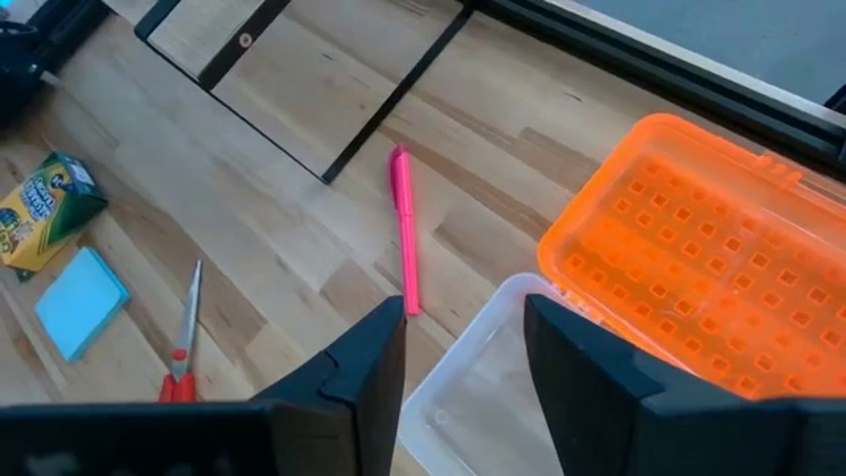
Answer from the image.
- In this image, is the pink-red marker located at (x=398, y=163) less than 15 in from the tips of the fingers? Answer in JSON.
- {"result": true}
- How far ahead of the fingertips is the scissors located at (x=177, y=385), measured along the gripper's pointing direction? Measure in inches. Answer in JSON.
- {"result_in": 7.2}
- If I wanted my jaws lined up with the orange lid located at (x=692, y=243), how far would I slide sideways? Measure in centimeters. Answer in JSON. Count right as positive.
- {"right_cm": 16.1}
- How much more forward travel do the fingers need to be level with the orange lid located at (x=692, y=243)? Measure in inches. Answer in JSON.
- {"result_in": 6.6}
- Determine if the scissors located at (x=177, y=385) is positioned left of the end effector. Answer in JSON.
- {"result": true}
